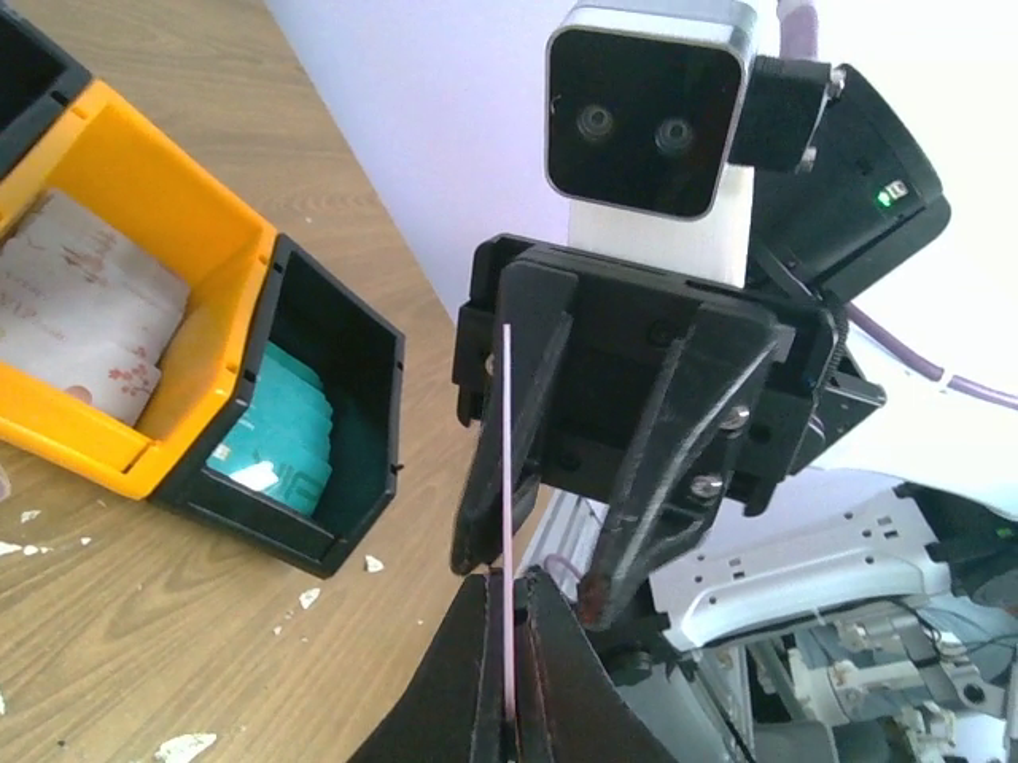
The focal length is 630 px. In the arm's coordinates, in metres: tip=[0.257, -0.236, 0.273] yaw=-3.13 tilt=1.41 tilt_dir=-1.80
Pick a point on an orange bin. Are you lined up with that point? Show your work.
Orange bin: pixel (175, 239)
Going straight down, the gripper lands: left of the image
Gap right in the image ≈ -0.041 m (as if seen from straight overhead; perspective puts the point's pixel right of the landing spot)
Gap up in the image ≈ 0.296 m
Image right, in the arm's axes = (cos(yaw), sin(yaw)) = (cos(-3.13), sin(-3.13)) = (-1.000, -0.012)
Image up, in the arm's axes = (-sin(yaw), cos(yaw)) = (0.012, -1.000)
Move = gap right × image right + gap up × image up = -0.041 × (-1.000, -0.012) + 0.296 × (0.012, -1.000) = (0.045, -0.296) m
Goal = tip + move = (0.257, -0.236) + (0.045, -0.296) = (0.302, -0.532) m
Distance to move = √(0.045² + (-0.296)²) = 0.299 m
Lined up (within 0.02 m)? 0.299 ≥ 0.02, so no
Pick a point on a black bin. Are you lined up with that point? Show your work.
Black bin: pixel (342, 398)
Going straight down, the gripper lands: left of the image
Gap right in the image ≈ 0.109 m
Gap up in the image ≈ 0.289 m
Image right, in the arm's axes = (cos(yaw), sin(yaw)) = (cos(-3.13), sin(-3.13)) = (-1.000, -0.012)
Image up, in the arm's axes = (-sin(yaw), cos(yaw)) = (0.012, -1.000)
Move = gap right × image right + gap up × image up = 0.109 × (-1.000, -0.012) + 0.289 × (0.012, -1.000) = (-0.106, -0.290) m
Goal = tip + move = (0.257, -0.236) + (-0.106, -0.290) = (0.151, -0.526) m
Distance to move = √((-0.106)² + (-0.290)²) = 0.309 m
Lined up (within 0.02 m)? 0.309 ≥ 0.02, so no
